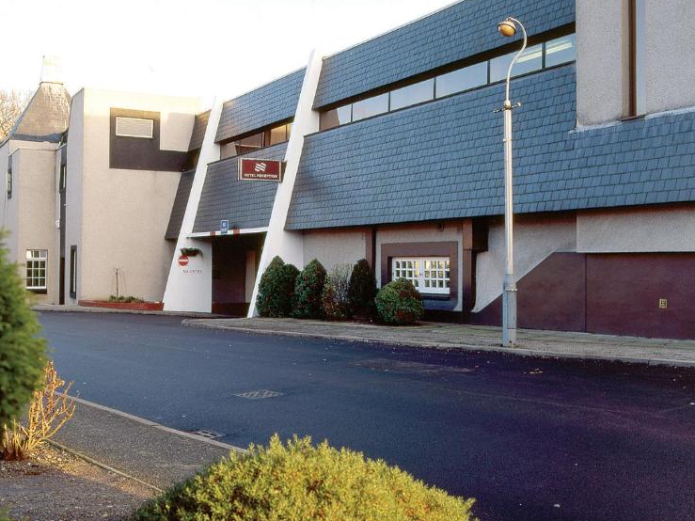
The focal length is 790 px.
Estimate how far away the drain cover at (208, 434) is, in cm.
867.6
